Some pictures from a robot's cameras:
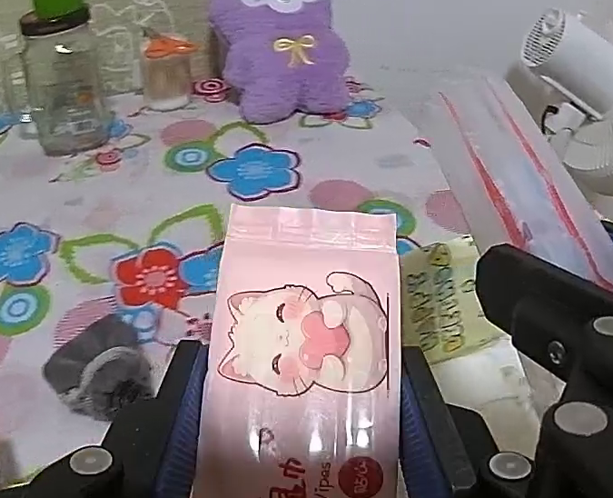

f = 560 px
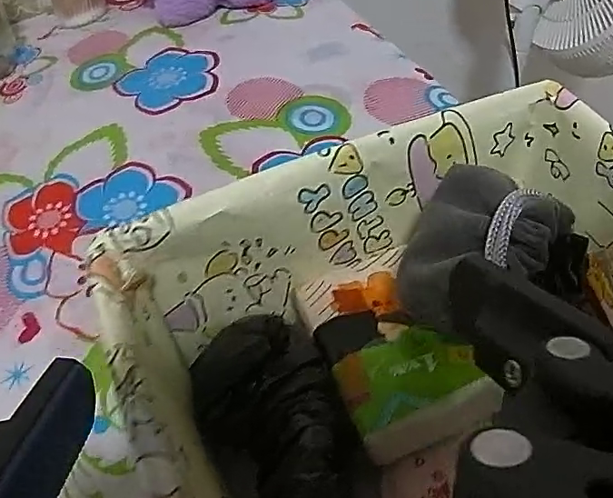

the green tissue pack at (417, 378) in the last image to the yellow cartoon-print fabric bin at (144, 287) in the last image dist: 3.5 inches
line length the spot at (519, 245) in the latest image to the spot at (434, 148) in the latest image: 2.5 inches
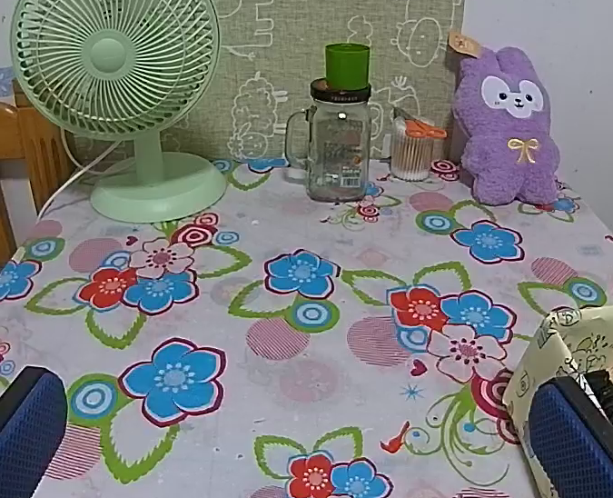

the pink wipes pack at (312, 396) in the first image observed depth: 4.2 inches
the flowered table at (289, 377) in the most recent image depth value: 17.0 inches
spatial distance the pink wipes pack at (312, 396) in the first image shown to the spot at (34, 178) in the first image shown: 18.5 inches
